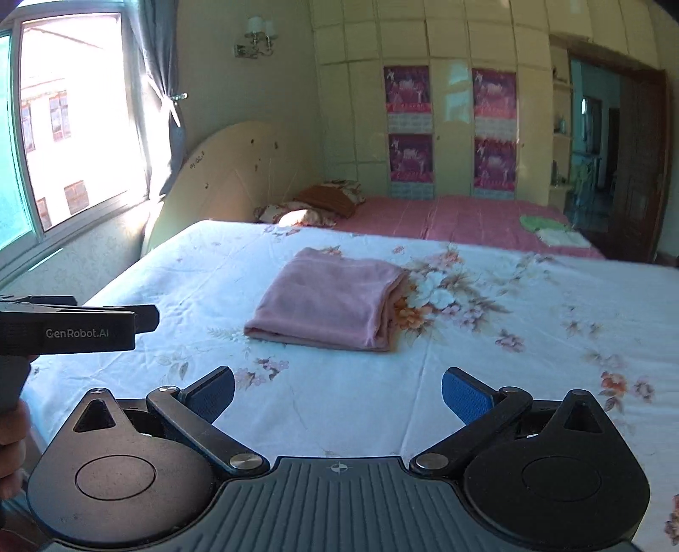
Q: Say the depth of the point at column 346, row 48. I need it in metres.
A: Close to 2.139 metres.
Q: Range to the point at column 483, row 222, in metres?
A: Approximately 1.624 metres.
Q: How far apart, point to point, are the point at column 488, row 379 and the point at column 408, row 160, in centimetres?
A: approx 254.5 centimetres
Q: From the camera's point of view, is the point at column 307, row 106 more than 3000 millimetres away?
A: No
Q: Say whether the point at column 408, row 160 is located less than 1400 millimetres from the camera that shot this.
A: No
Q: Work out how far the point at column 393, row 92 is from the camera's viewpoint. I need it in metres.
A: The camera is 2.276 metres from the point at column 393, row 92.
